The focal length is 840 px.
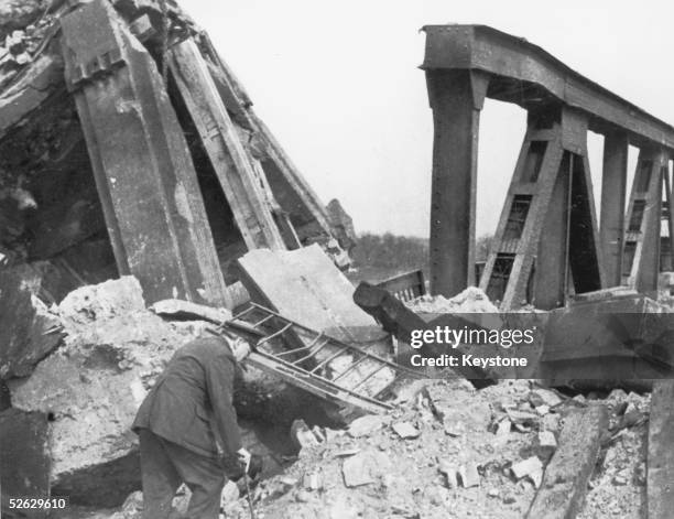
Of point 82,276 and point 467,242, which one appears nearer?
point 467,242

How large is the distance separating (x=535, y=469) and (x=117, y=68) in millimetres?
4783

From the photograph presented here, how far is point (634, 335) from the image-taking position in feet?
15.6

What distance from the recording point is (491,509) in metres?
3.76

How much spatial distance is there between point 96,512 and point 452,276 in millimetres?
2964

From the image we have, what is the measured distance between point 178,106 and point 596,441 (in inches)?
209

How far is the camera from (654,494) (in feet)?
11.6

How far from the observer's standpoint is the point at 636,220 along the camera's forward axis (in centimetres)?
968

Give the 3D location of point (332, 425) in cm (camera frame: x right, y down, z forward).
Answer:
(-3, 102, 515)

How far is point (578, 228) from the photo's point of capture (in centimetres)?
754

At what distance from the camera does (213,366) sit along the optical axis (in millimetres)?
4016

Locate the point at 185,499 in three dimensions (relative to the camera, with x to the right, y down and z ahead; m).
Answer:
(-0.88, 1.40, 4.88)

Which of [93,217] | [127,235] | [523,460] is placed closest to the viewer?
[523,460]

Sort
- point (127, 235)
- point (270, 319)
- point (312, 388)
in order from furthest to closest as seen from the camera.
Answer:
point (127, 235)
point (270, 319)
point (312, 388)

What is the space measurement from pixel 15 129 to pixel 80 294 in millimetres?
2407

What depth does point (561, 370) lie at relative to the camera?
4992 millimetres

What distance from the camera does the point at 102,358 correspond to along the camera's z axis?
17.0ft

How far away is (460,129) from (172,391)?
9.88ft

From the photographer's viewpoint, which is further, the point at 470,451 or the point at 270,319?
the point at 270,319

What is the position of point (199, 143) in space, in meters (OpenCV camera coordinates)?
(-1.30, -1.10, 7.96)

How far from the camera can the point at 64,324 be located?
17.7 feet

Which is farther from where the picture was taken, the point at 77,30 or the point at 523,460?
the point at 77,30

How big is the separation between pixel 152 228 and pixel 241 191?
1.03 m
